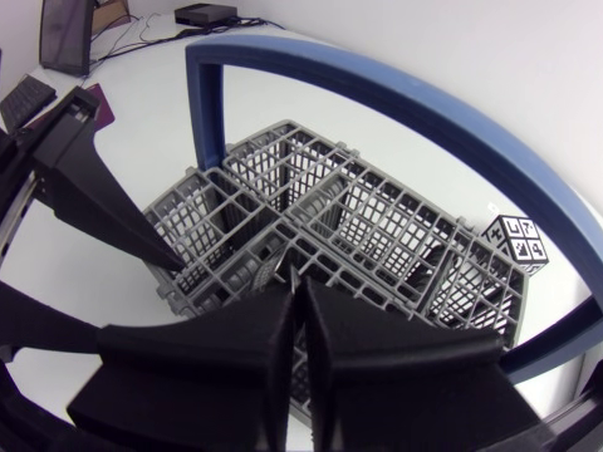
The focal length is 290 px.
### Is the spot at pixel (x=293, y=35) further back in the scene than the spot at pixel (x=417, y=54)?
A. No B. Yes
B. Yes

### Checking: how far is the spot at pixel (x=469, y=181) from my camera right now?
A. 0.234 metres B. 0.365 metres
B. 0.365 metres

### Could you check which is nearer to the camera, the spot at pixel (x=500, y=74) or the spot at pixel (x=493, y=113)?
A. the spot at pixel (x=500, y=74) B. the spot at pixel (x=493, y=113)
A. the spot at pixel (x=500, y=74)

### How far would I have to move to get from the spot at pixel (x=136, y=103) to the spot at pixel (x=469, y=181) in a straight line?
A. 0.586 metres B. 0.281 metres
A. 0.586 metres

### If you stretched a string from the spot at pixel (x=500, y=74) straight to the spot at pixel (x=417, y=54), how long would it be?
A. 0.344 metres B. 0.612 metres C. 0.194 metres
C. 0.194 metres

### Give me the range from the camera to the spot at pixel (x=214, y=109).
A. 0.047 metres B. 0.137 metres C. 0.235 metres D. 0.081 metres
B. 0.137 metres

